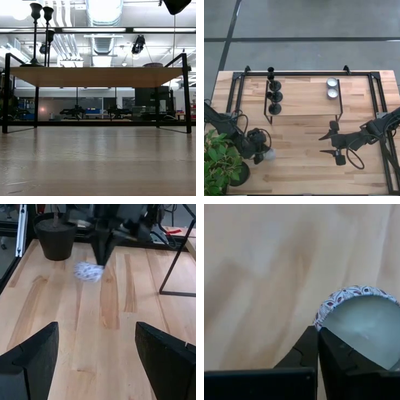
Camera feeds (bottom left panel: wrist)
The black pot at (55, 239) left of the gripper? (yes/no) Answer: Yes.
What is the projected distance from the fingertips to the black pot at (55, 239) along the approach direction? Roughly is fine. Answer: I'd say 15 in.
